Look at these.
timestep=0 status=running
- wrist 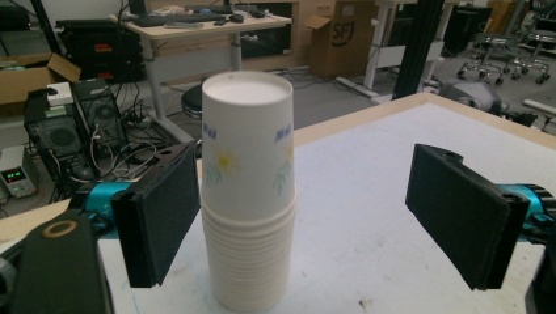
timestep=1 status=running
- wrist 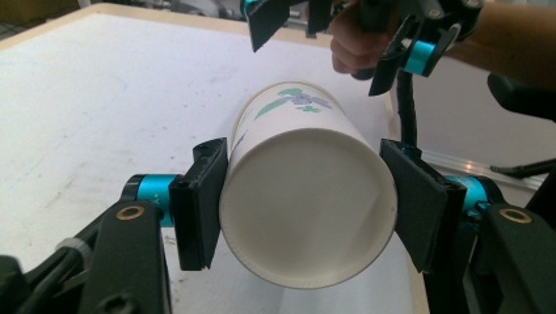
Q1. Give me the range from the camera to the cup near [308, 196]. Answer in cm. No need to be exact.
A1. 8 centimetres

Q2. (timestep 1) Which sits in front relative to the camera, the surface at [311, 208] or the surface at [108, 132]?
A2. The surface at [311, 208]

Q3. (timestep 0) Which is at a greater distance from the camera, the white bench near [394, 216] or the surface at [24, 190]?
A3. The surface at [24, 190]

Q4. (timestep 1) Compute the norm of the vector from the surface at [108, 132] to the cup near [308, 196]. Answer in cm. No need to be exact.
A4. 26 centimetres

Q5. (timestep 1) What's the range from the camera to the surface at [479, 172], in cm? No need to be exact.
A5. 111 centimetres

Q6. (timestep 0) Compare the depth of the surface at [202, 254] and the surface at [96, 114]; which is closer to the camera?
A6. The surface at [202, 254]

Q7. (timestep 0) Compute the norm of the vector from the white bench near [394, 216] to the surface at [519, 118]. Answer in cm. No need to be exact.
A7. 180 centimetres

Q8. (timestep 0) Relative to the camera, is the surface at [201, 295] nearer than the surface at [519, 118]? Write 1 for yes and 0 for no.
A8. 1

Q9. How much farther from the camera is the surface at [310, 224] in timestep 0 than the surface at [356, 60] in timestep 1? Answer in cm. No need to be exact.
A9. 10 centimetres

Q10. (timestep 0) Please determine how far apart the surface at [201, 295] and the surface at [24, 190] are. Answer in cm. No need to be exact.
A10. 146 centimetres

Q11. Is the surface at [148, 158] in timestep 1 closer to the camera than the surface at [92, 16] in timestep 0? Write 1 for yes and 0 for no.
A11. 1

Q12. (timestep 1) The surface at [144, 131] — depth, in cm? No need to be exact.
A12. 28 centimetres

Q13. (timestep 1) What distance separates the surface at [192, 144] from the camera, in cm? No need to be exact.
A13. 27 centimetres

